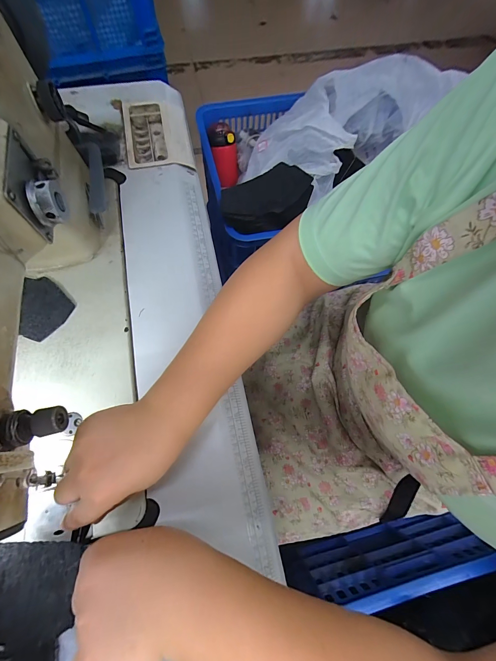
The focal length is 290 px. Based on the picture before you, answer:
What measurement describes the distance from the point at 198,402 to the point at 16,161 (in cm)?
25.9

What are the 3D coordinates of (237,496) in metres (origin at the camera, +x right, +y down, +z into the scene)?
(-0.011, 0.175, 0.306)

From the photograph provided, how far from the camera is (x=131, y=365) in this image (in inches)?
13.57

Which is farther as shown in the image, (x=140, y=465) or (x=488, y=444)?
(x=140, y=465)

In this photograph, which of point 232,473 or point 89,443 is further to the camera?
point 232,473

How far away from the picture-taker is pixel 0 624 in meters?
0.243

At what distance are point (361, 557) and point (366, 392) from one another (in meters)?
0.424

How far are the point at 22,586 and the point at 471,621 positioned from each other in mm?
545

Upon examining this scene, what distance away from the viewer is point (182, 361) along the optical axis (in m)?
0.272

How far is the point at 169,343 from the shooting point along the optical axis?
0.362 metres

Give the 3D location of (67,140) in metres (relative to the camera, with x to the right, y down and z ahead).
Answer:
(-0.231, -0.243, 0.372)

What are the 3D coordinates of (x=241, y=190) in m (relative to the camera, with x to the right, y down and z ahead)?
(-0.013, -0.278, 0.578)

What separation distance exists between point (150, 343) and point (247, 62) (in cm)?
245.5

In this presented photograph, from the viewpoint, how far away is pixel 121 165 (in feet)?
1.488

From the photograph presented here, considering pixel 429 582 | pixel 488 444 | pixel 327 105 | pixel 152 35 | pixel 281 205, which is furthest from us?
pixel 152 35

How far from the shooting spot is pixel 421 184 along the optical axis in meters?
0.193

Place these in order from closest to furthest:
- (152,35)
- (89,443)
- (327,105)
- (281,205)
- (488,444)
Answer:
(488,444) < (89,443) < (281,205) < (327,105) < (152,35)

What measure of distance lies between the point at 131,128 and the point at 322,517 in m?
0.705

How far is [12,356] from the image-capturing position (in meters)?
0.220

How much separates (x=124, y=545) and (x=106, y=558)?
1.3 centimetres

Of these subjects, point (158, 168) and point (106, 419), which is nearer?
point (106, 419)

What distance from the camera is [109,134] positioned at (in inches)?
17.78

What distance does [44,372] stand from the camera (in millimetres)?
341
